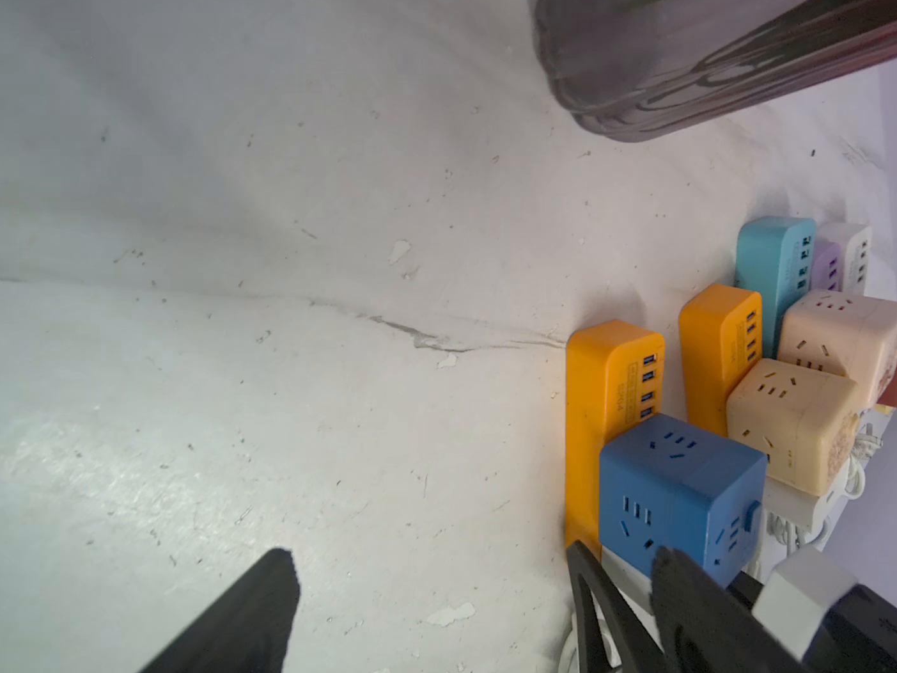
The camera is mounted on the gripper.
**Question:** Approach-axis distance from fingertips to the orange power strip at [598, 384], please.
**Answer:** About 0.134m.

